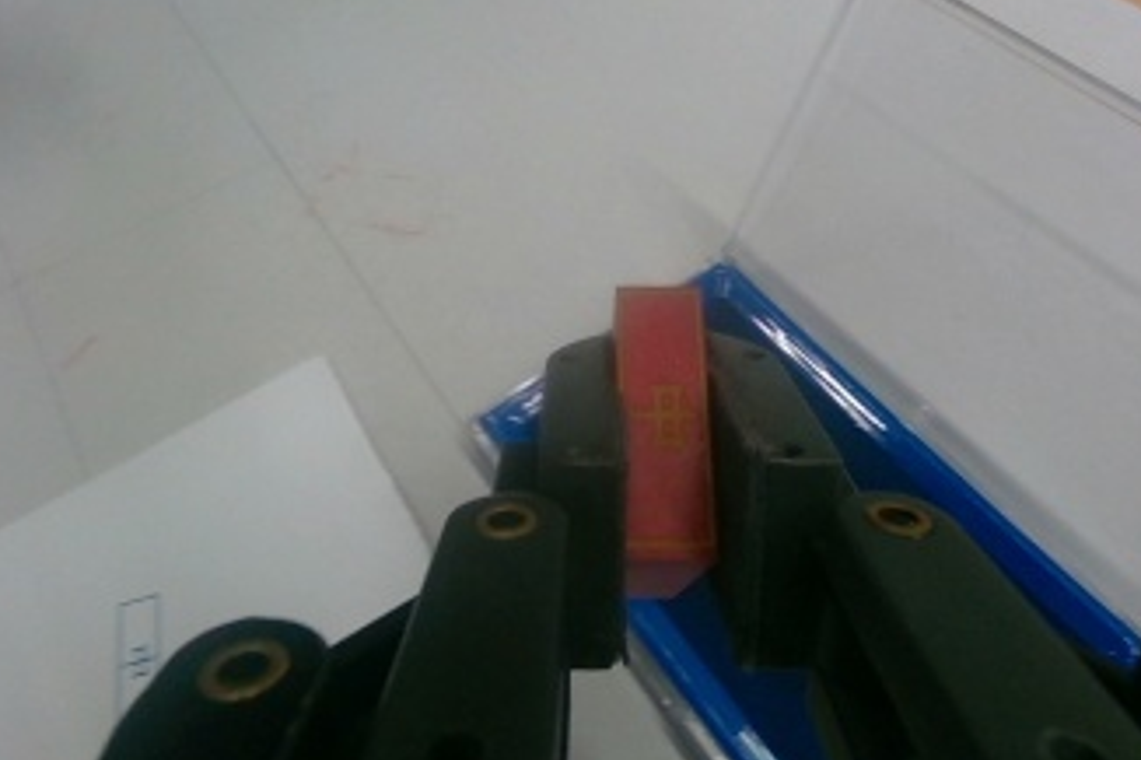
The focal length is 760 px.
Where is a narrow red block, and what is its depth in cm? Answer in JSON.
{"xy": [656, 313], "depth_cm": 10.0}
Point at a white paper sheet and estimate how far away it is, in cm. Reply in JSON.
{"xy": [250, 523], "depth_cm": 19.6}
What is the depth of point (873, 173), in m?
0.249
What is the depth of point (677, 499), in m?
0.087
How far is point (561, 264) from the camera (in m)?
0.237
